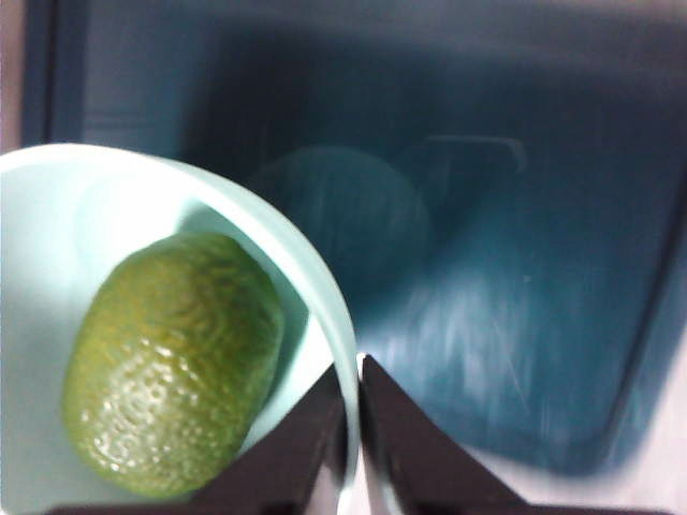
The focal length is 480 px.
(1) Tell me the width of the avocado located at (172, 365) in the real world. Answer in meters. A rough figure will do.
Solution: 0.05 m
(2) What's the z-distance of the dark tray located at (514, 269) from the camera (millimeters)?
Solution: 175 mm
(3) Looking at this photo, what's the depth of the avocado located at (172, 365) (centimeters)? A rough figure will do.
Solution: 11 cm
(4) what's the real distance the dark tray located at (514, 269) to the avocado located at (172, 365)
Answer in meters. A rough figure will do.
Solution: 0.12 m
